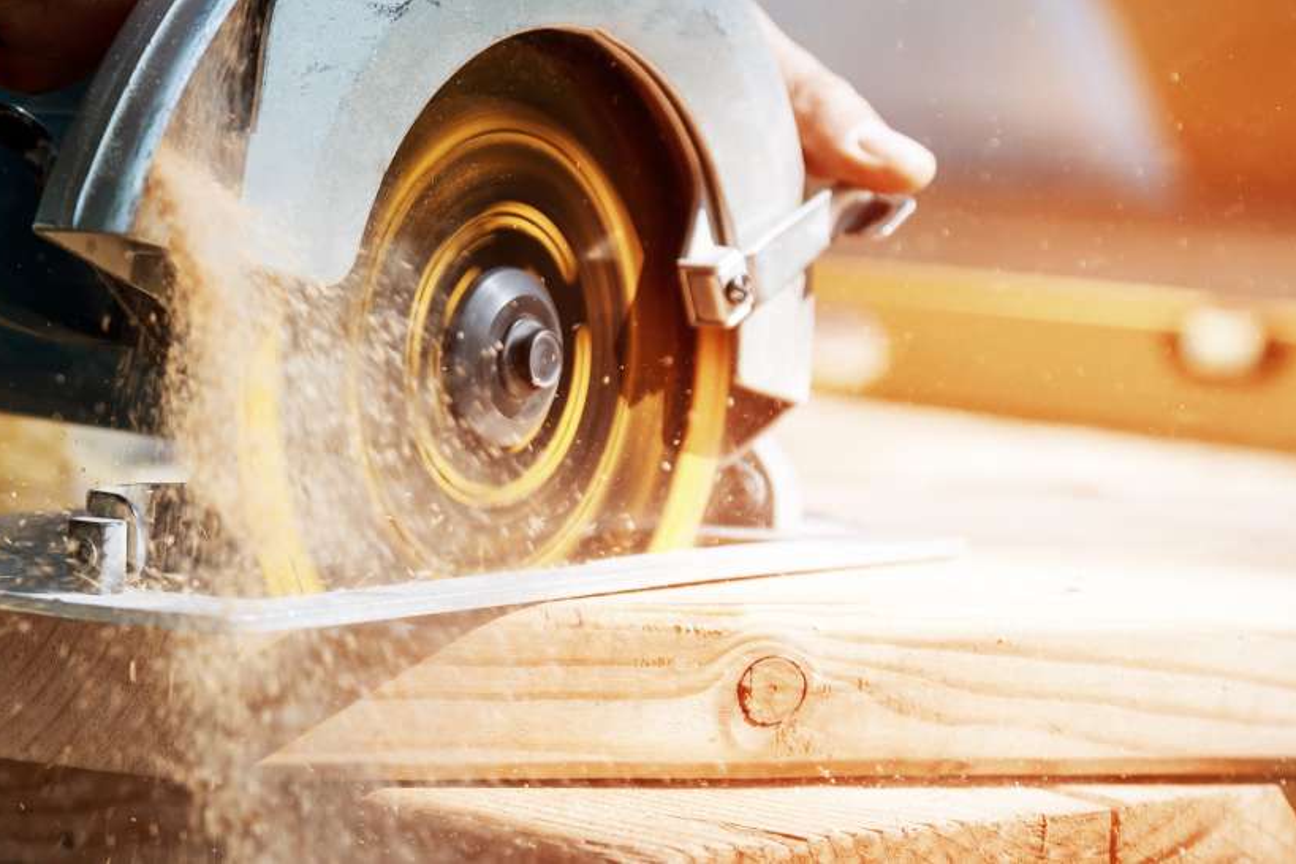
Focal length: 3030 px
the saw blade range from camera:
68 cm
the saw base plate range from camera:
61 cm
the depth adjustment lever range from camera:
74 cm
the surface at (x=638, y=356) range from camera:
73 cm
